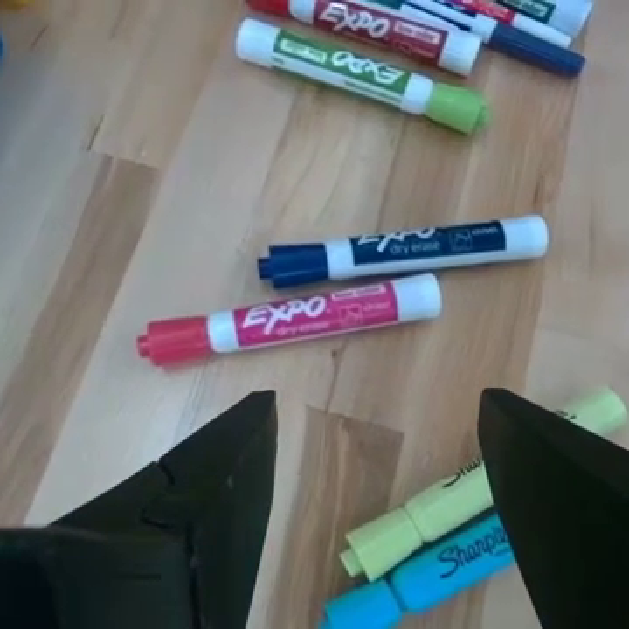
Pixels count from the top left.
right or left: where does the blue marker at <402, 248> have to go to get to the red marker at <290, 322>?
left
Is the red marker at <290, 322> thinner than 1.1 inches in width? Answer yes or no.
yes
Does the blue marker at <402, 248> measure less than 1.6 inches in width? Answer yes or no.
yes
